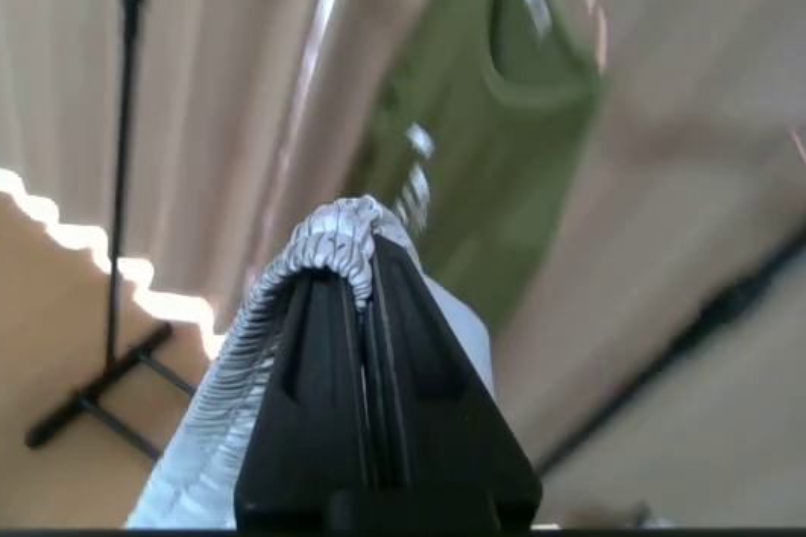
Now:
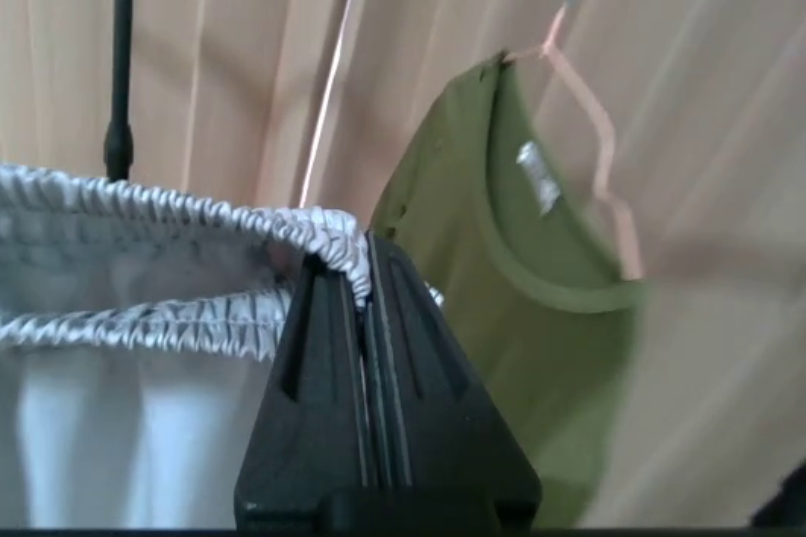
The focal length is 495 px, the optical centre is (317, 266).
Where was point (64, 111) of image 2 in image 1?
out of view
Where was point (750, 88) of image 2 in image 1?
out of view
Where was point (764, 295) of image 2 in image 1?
[723, 183]
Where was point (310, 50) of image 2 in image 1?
out of view
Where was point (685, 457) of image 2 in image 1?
[629, 334]
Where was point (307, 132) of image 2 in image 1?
out of view
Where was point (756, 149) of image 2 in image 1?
[743, 36]
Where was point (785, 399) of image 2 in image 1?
[722, 283]
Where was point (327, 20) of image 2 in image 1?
out of view
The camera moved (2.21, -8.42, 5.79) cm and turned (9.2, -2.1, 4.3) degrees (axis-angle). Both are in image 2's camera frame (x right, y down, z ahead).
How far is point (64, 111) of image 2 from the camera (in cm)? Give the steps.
Same point in image 1: out of view, so can't triangulate
Depth ≈ 78.8 cm
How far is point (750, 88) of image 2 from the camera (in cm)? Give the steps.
Same point in image 1: out of view, so can't triangulate
Depth ≈ 49.7 cm
